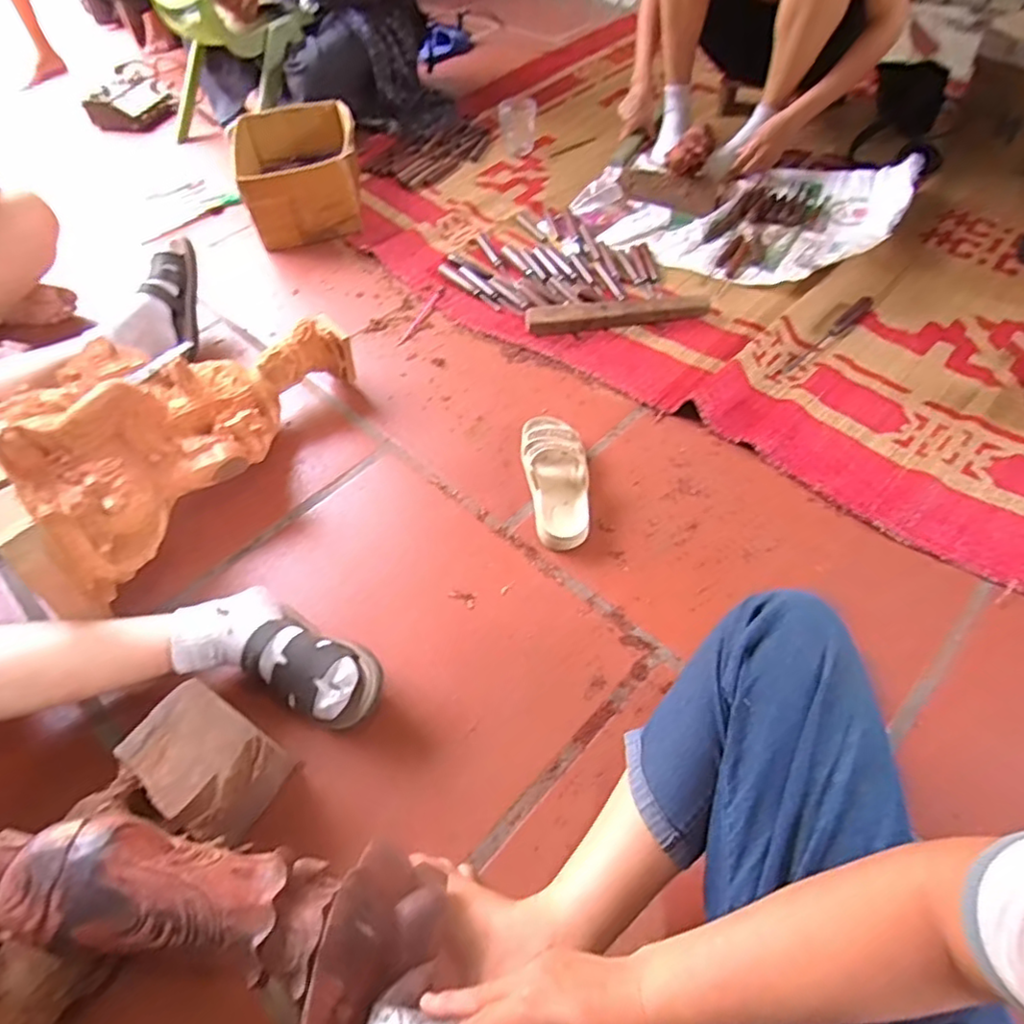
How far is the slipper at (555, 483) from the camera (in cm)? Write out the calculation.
Edge pixels: (545, 416), (573, 549)
Physical size parallel to the image plane: about 20.0 cm
Apparent size = sqrt((573 - 545)^2 + (549 - 416)^2) = 136 px
Focal length: about 620 px
Depth = focal length * physical size / apparent size = 620 * 20.0 / 136 = 91.2 cm
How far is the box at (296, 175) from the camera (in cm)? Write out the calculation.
Edge pixels: (295, 104), (295, 248)
Physical size parallel to the image plane: about 32.2 cm
Apparent size = 248 - 104 = 144 px
Depth = focal length * physical size / apparent size = 620 * 32.2 / 144 = 138.6 cm
